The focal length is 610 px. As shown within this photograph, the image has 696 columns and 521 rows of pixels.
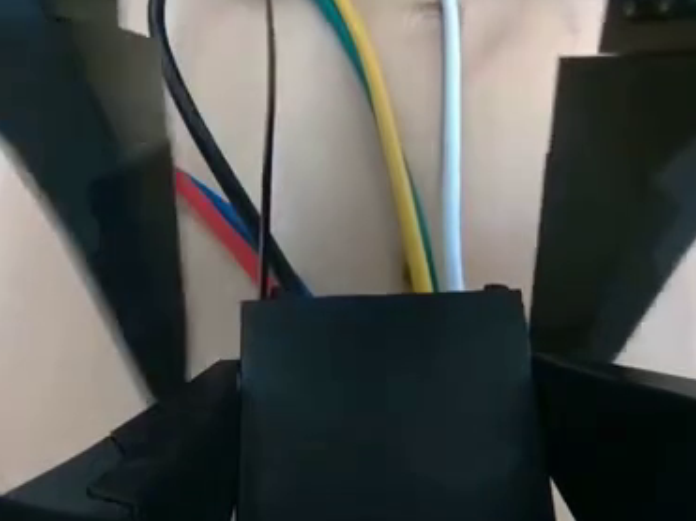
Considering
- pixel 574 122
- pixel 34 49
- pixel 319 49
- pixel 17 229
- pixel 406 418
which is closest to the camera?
pixel 34 49

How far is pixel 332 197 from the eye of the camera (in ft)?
0.563

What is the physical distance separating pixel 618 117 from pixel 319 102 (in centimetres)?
9.8

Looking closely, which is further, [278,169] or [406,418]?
[278,169]

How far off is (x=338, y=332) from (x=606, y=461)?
4.2cm

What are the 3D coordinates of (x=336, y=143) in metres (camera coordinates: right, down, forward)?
(-0.003, -0.034, 0.179)

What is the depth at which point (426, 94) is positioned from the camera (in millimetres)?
186

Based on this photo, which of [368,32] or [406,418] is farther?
[368,32]

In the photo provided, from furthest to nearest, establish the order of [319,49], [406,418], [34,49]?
[319,49] > [406,418] > [34,49]

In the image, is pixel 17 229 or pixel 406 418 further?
pixel 17 229

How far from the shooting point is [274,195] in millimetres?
171

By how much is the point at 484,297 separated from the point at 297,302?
3.0 cm

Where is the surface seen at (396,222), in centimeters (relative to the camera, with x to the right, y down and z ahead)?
(1.3, -1.0, 16.9)

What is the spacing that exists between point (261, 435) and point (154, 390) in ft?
0.089

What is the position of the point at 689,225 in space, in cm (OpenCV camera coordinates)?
(5.5, -0.6, 10.0)

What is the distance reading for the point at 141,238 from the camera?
0.311 ft

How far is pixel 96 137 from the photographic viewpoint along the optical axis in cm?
8.1

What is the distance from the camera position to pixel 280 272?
0.528ft

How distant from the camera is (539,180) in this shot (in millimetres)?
176

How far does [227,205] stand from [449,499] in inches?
4.23

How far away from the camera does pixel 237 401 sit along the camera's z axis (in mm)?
91

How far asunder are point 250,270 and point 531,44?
0.114 meters

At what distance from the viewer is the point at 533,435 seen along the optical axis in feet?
0.302
